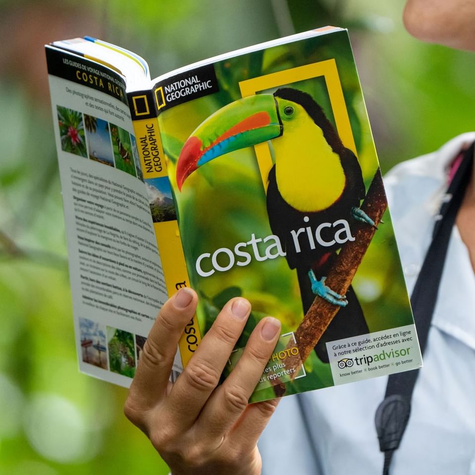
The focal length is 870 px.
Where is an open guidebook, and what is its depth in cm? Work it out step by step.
Position in the image: (230, 208)
Endpoints: (46, 53), (420, 356)
Size in the image = sqrt((420 - 46)^2 + (356 - 53)^2) = 481 px
Physical size ≈ 30.3 cm
Depth = focal length * physical size / size in the image = 870 * 30.3 / 481 = 54.8 cm
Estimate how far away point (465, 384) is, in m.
0.697
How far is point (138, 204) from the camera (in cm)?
57.8
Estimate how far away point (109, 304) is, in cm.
63.0
